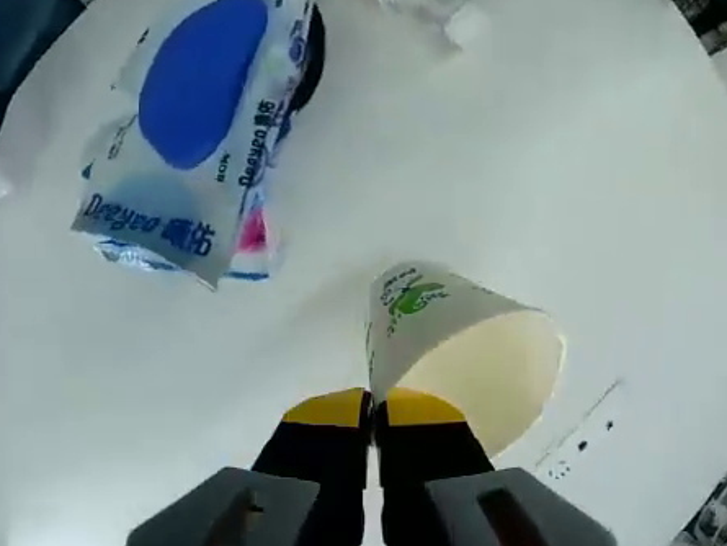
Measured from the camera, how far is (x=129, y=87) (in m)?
0.15

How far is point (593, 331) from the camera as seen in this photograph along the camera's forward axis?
0.22 metres

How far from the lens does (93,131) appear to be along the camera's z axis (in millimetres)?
182

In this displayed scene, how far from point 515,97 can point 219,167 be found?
0.20m

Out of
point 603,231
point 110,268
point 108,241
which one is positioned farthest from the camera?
point 603,231

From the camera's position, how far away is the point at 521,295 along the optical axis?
0.703 ft

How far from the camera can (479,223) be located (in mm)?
208

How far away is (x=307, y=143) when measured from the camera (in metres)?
0.20

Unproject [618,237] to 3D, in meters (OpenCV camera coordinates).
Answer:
(0.201, -0.022, 0.218)

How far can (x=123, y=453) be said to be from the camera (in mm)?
204

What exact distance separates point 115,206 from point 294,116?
0.12 metres

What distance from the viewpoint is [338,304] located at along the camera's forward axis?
0.675ft

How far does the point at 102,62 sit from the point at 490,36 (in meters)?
0.31

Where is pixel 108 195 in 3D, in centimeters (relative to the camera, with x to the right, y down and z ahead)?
(-14.1, -3.8, 15.0)

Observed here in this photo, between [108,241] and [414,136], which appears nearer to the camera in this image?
[108,241]

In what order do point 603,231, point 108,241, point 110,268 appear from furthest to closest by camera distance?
1. point 603,231
2. point 110,268
3. point 108,241

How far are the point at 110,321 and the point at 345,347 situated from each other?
0.17 meters

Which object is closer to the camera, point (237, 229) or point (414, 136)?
point (237, 229)

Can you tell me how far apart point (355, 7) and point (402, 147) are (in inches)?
4.43

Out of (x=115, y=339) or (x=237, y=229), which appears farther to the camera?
(x=115, y=339)

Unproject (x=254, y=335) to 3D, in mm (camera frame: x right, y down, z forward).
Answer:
(-67, 40, 204)

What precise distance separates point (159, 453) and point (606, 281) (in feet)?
1.21

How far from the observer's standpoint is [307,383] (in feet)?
0.69
